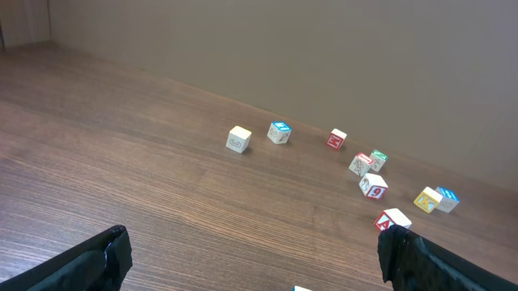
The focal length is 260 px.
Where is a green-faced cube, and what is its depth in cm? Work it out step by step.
Location: (380, 158)
Opposite edges: (371, 168), (381, 152)
Size in pixels = √((381 - 371)² + (168 - 152)²) = 19 px
Real size ≈ 3.9 cm
Distance = focal length × real size / size in pixels = 260 × 3.9 / 19 = 53.4 cm
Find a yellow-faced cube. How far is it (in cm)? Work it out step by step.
Location: (426, 201)
Opposite edges: (422, 209), (434, 191)
Size in pixels = √((434 - 422)² + (209 - 191)²) = 22 px
Real size ≈ 3.8 cm
Distance = focal length × real size / size in pixels = 260 × 3.8 / 22 = 44.9 cm
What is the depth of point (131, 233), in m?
0.26
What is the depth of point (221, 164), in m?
0.40
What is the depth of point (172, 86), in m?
0.58
